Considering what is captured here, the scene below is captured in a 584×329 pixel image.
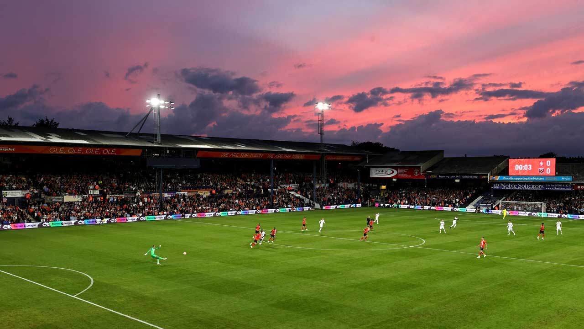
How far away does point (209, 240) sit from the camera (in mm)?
38188

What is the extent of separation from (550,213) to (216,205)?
147ft

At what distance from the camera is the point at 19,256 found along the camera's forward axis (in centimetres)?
3033

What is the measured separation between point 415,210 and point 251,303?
5424 centimetres

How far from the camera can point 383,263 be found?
91.0 feet

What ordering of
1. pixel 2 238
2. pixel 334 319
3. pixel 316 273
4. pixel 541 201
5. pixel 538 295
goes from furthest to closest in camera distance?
pixel 541 201 → pixel 2 238 → pixel 316 273 → pixel 538 295 → pixel 334 319

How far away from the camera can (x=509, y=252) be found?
106 ft

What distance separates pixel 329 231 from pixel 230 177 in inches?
1363

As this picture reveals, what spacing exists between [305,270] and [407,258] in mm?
7552

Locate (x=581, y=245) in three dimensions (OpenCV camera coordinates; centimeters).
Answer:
(2223, 623, 3522)

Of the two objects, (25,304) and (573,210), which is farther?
(573,210)

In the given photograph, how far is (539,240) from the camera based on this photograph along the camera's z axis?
38281 mm

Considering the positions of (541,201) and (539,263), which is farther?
(541,201)

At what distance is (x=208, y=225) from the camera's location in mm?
49875

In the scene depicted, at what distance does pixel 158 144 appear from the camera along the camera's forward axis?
62.0m

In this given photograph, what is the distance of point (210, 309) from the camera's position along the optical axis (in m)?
18.5

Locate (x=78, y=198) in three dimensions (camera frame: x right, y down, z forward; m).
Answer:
(-26.39, 4.25, 56.53)

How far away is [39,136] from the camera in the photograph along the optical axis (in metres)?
54.4

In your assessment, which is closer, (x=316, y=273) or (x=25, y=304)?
(x=25, y=304)

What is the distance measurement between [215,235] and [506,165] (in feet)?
171

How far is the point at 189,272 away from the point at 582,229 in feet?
134

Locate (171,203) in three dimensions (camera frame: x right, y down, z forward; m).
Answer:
(-16.39, 5.32, 62.44)

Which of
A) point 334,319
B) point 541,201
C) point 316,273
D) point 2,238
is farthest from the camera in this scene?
point 541,201
